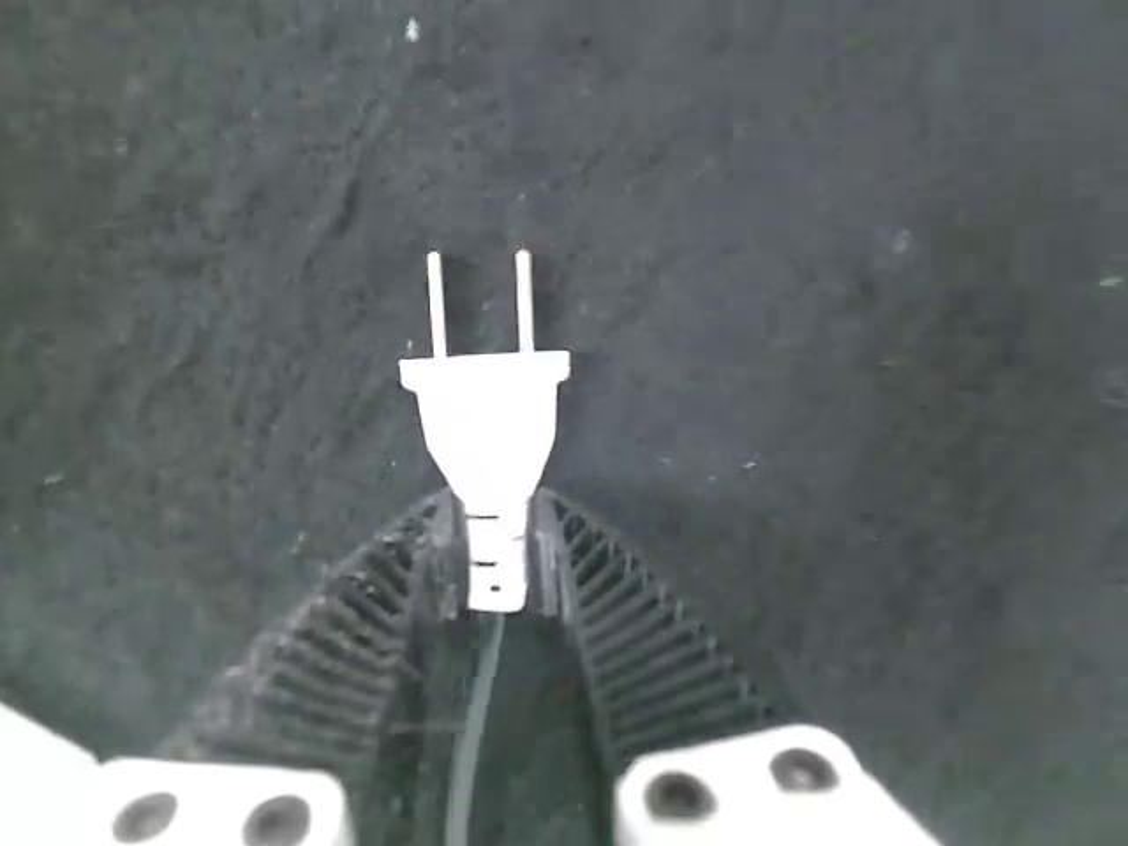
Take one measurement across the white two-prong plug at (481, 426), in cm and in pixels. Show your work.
True size ~ 2.1 cm
Edges: (419, 414), (554, 441)
Size in pixels = sqrt((554 - 419)**2 + (441 - 414)**2) = 138 px
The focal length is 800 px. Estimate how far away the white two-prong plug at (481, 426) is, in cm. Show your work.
Distance = focal length * true size / size in pixels = 800 * 2.1 / 138 = 12.2 cm
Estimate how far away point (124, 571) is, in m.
0.12
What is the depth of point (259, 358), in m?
0.12
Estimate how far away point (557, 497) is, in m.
0.12
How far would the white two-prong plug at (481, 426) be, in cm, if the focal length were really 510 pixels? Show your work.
Distance = focal length * true size / size in pixels = 510 * 2.1 / 138 = 7.8 cm
